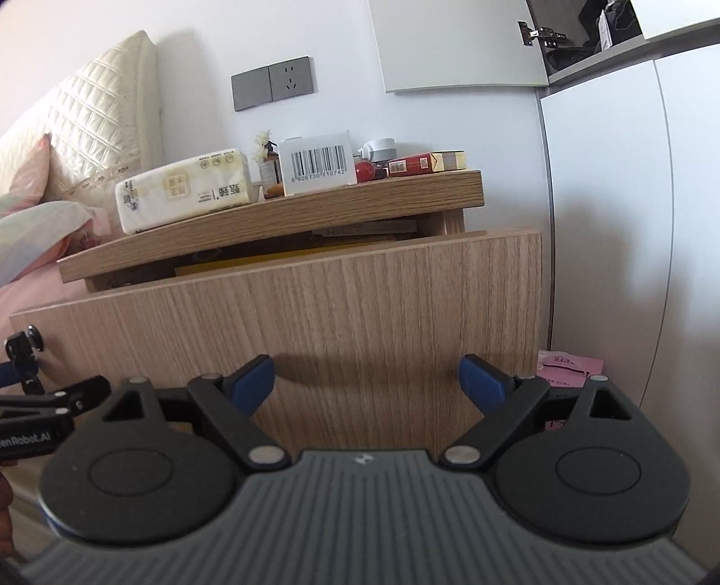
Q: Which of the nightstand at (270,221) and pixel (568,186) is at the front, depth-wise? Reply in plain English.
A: Between pixel (568,186) and the nightstand at (270,221), the nearer to the camera turns out to be the nightstand at (270,221).
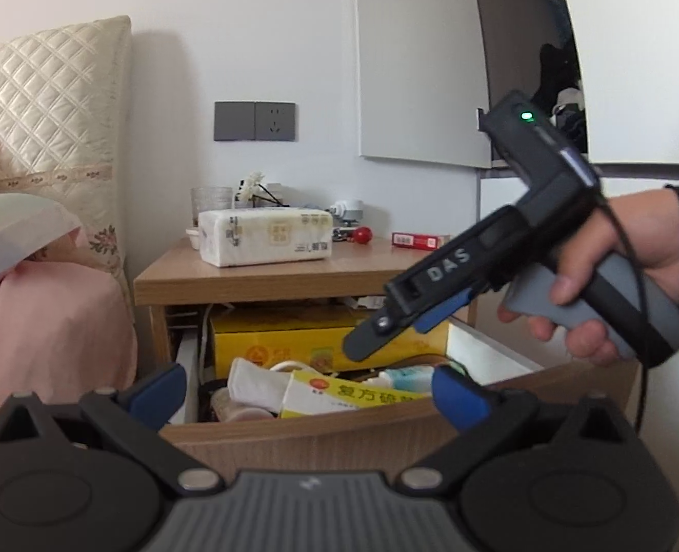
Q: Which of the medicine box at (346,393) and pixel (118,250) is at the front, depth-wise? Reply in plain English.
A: Between pixel (118,250) and the medicine box at (346,393), the nearer to the camera turns out to be the medicine box at (346,393).
